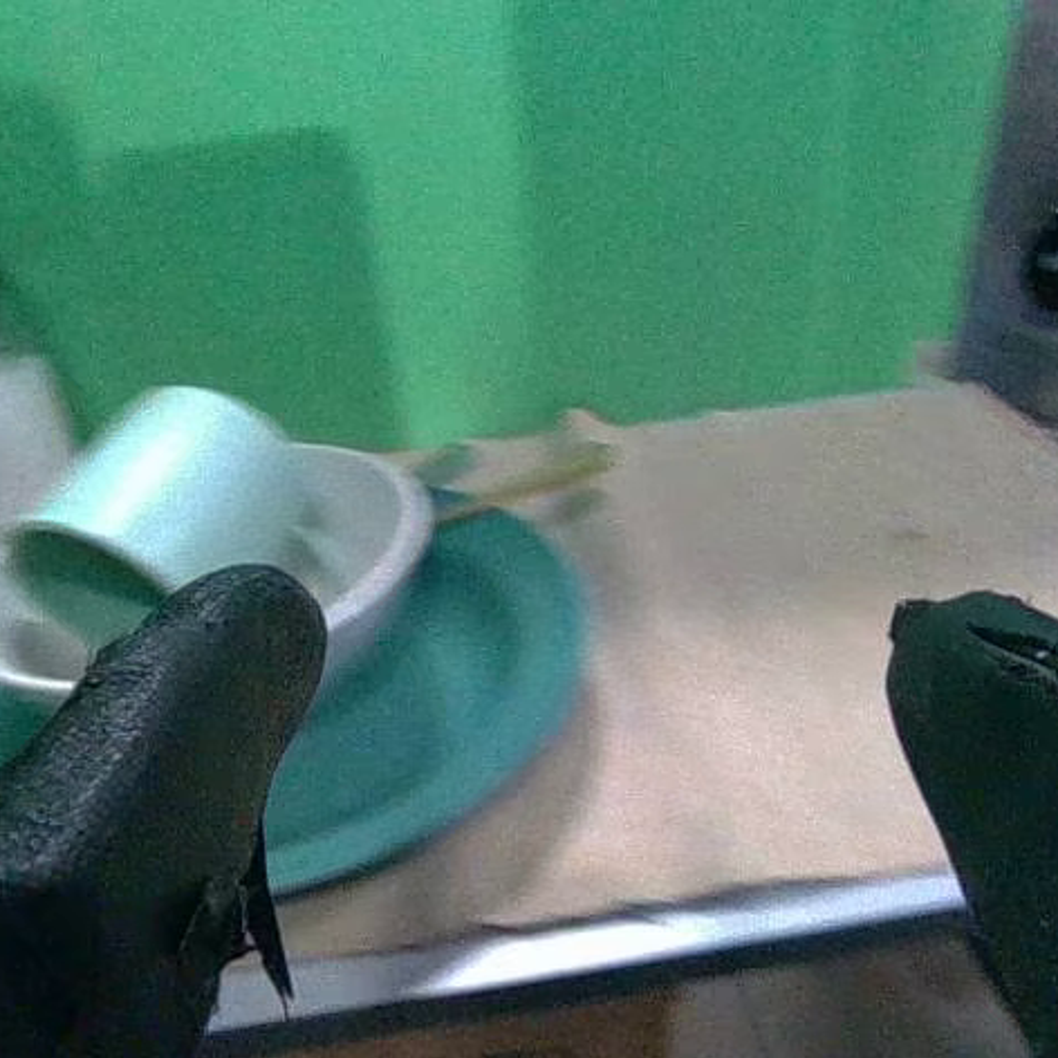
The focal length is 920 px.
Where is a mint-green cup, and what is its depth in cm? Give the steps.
Position in the image: (187, 492)
Opposite edges: (60, 622), (274, 423)
Size in pixels = √((274 − 60)² + (622 − 423)²) = 292 px
Actual size ≈ 10.1 cm
Distance from the camera = focal length × actual size / size in pixels = 920 × 10.1 / 292 = 31.8 cm
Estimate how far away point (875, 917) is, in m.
0.258
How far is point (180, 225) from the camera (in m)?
0.456
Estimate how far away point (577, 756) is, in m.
0.309
